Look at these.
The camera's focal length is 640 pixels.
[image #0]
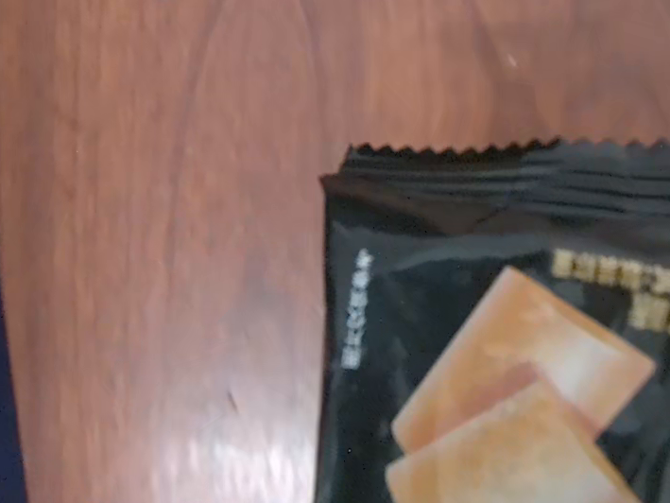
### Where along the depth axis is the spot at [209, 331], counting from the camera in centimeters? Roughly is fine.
13

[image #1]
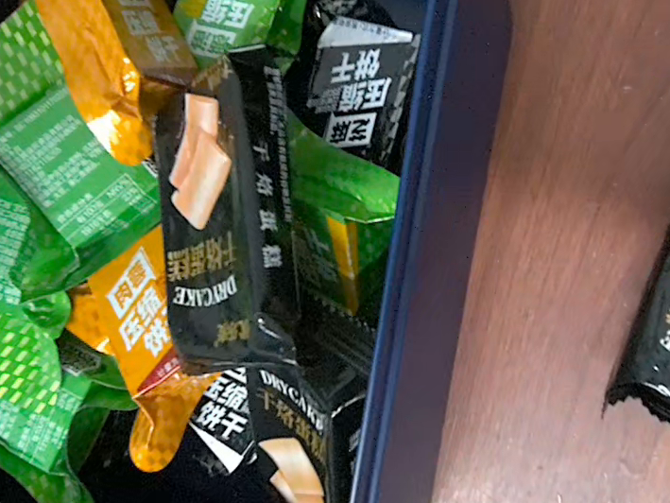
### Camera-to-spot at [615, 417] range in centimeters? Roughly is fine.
18

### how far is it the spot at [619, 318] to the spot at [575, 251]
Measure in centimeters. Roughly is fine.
2

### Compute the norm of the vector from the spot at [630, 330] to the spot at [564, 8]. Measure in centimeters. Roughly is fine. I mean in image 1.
9

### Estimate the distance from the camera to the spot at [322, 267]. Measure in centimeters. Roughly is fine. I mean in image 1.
17

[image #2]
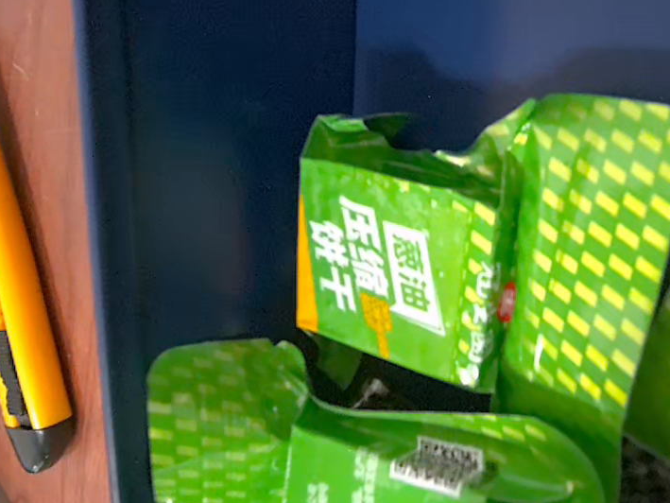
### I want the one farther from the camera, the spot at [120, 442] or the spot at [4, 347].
spot at [4, 347]

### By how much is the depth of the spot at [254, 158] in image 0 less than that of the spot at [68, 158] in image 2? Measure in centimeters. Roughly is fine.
12

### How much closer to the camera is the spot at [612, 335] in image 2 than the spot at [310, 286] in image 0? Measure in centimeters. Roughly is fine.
3

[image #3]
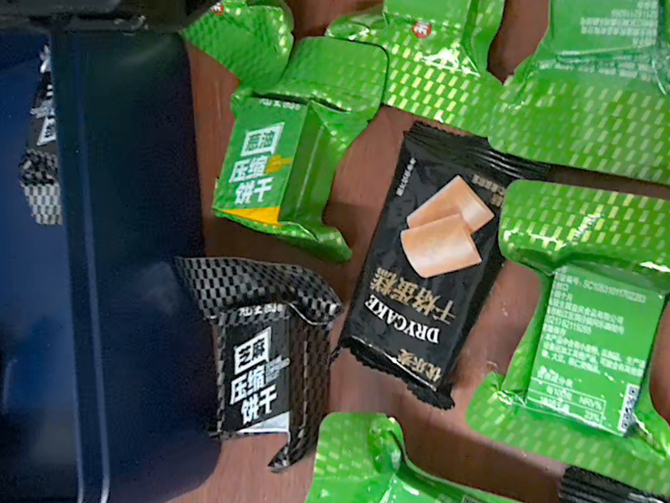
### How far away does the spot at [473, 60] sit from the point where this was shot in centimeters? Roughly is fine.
20

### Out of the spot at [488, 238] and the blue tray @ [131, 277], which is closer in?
spot at [488, 238]

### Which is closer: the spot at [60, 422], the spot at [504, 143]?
spot at [504, 143]

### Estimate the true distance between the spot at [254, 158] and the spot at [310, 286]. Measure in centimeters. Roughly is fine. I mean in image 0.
2

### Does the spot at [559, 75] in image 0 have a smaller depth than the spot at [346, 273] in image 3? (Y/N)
Y

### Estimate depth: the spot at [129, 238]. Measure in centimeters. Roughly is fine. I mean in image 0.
13

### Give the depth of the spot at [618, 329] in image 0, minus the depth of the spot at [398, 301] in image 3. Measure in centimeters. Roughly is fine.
-15

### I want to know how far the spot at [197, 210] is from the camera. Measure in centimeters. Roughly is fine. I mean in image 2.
11

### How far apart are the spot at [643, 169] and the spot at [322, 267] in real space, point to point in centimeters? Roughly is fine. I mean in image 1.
9

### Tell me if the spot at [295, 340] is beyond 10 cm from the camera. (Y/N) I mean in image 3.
Y

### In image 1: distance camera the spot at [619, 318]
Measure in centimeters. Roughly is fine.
17

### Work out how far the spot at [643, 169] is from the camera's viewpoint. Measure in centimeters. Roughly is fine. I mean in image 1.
17

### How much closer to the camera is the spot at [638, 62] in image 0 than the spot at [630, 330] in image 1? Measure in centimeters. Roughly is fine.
7

